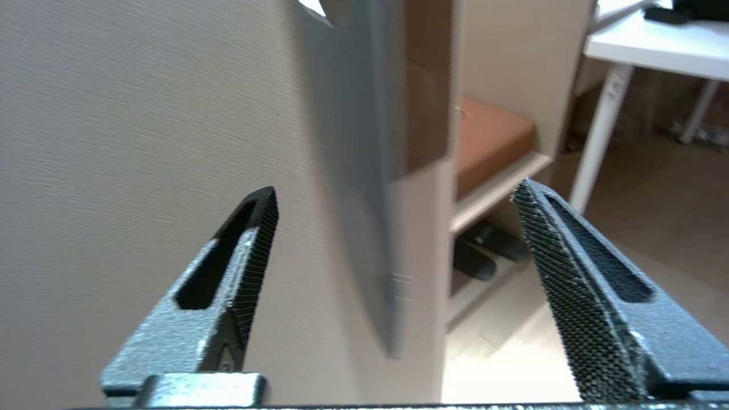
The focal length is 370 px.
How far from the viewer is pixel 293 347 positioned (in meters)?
0.268

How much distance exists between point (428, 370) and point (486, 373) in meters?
0.634

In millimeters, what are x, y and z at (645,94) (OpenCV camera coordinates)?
(1101, -466, 1434)

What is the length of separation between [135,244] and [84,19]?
0.090 meters

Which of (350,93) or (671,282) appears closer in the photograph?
(350,93)

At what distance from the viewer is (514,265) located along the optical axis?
3.750ft

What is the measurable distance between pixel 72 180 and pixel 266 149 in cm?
7.6

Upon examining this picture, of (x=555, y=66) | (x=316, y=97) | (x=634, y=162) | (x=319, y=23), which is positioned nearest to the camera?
(x=319, y=23)

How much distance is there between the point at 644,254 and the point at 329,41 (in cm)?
139.4

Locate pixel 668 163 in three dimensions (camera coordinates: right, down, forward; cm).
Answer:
(123.7, -20.3, 148.9)

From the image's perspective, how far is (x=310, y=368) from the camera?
0.296 metres

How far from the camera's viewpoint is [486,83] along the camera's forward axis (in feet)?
3.245

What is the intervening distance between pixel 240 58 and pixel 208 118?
2.8cm

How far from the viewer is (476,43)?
94.8cm

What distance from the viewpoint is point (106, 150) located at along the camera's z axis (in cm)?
13.9

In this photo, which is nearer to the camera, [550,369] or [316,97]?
[316,97]

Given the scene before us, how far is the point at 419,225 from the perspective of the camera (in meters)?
0.279

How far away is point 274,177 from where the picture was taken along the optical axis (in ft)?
0.612

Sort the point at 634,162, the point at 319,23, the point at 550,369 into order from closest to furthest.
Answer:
the point at 319,23 < the point at 550,369 < the point at 634,162

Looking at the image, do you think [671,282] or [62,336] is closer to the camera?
[62,336]

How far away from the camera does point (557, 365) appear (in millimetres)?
969

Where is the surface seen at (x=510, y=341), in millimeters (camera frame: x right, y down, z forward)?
(406, 360, 1032)

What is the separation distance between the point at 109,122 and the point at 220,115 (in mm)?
40
